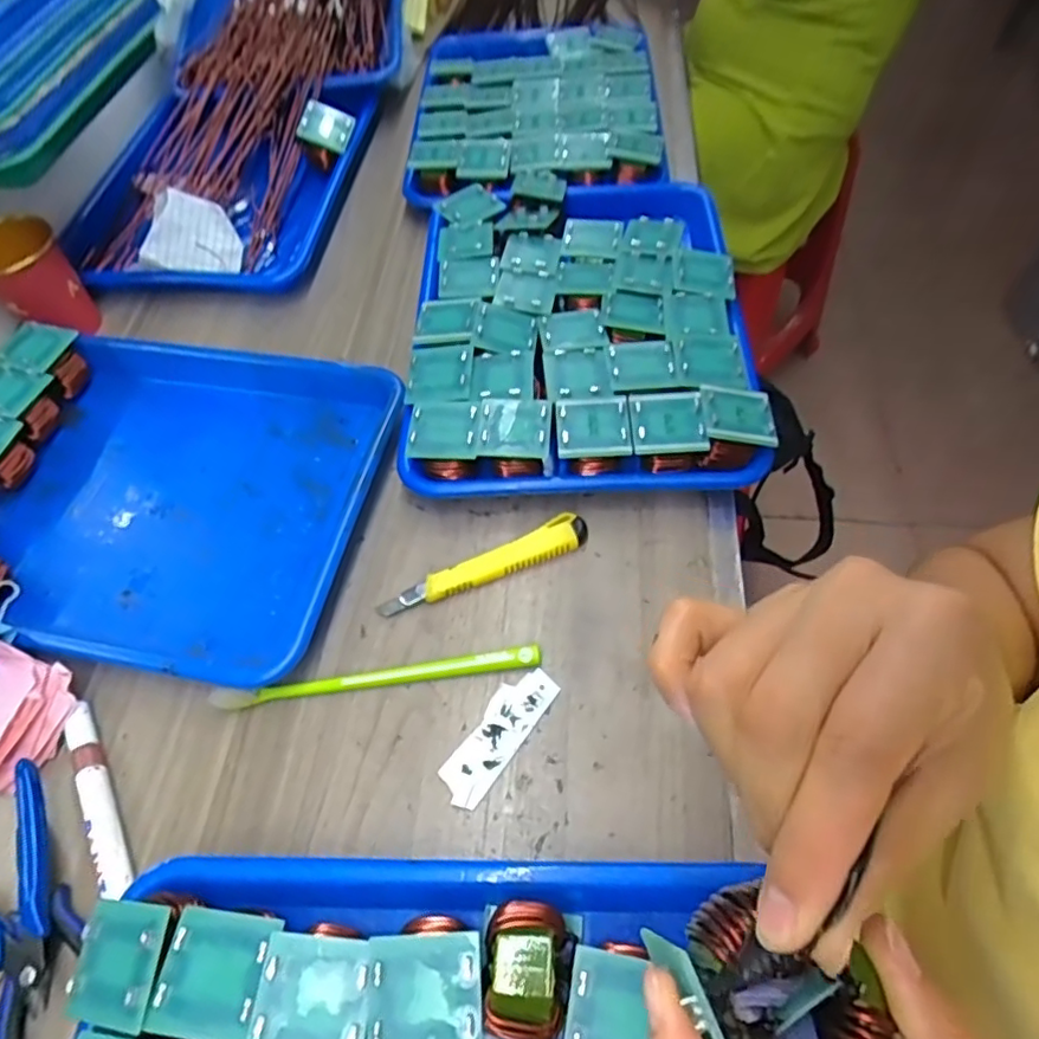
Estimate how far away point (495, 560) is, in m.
0.413
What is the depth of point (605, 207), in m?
0.490
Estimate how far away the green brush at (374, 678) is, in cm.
38.5
